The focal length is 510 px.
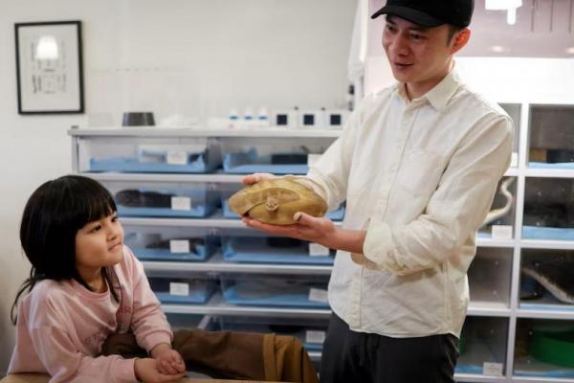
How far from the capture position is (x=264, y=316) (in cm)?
211

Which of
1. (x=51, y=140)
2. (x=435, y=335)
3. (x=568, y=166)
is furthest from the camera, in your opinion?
(x=51, y=140)

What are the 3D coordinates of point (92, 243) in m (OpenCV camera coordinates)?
(-0.44, 0.12, 1.14)

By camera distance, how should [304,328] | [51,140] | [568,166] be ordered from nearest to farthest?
[568,166] < [304,328] < [51,140]

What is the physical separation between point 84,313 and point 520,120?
1.53 metres

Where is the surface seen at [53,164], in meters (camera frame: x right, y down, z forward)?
(-1.20, -0.14, 2.60)

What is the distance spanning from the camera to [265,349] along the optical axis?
3.62 feet

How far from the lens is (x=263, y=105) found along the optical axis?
2.47m

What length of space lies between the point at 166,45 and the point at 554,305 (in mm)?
2045

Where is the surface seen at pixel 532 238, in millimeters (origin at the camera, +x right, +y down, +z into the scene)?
(898, 173, 1856)

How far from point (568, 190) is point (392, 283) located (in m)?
1.23

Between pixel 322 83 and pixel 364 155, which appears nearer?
pixel 364 155

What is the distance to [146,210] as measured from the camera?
2.05 m

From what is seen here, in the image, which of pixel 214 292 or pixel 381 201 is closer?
pixel 381 201

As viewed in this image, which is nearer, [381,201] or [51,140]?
[381,201]

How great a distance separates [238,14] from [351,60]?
2.18ft

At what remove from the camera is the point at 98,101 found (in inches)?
97.4

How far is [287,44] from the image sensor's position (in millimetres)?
2439

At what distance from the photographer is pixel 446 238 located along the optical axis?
3.20 feet

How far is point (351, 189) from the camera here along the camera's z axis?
1150mm

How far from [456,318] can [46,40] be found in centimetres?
232

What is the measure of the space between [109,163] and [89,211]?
3.10 ft

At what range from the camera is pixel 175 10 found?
2.47 metres
